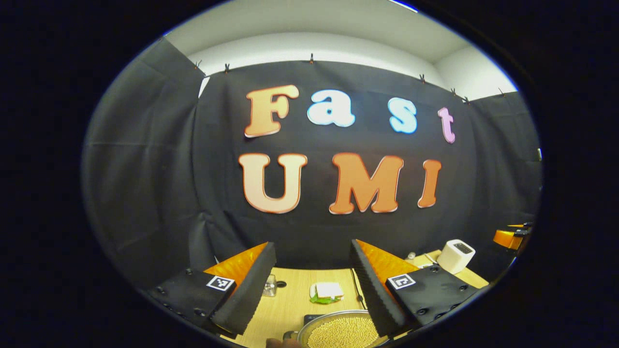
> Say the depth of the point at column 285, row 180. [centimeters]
62.3 centimetres
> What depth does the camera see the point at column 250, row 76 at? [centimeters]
57.4 centimetres
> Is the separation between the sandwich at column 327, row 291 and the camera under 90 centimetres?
yep
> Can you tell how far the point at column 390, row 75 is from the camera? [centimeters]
54.0 centimetres
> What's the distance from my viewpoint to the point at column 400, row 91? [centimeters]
56.0 centimetres
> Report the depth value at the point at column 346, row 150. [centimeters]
57.9 centimetres
